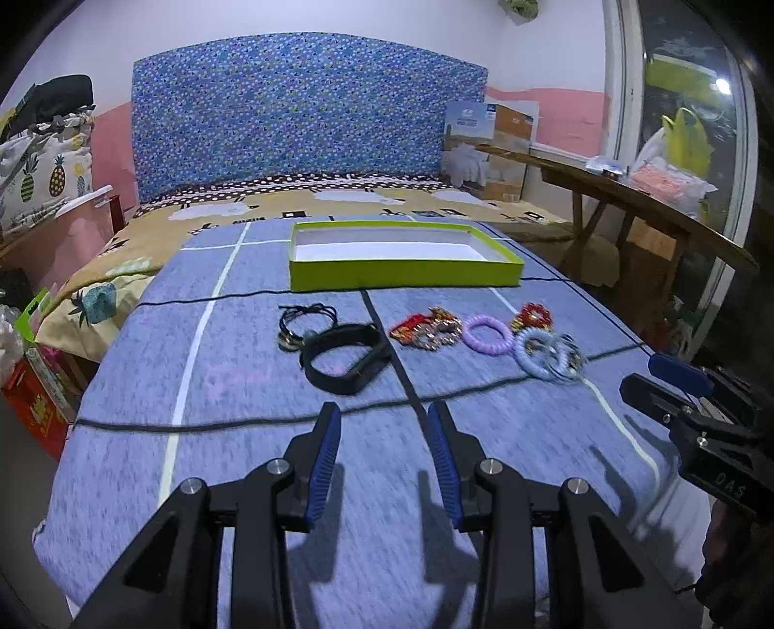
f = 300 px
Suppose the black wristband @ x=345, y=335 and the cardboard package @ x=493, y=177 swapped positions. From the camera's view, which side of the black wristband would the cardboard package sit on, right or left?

Left.

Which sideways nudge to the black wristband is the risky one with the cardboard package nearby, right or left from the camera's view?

Right.

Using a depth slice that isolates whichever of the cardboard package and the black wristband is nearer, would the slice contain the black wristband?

Yes.

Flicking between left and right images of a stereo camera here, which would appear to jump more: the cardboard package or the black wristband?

The black wristband.

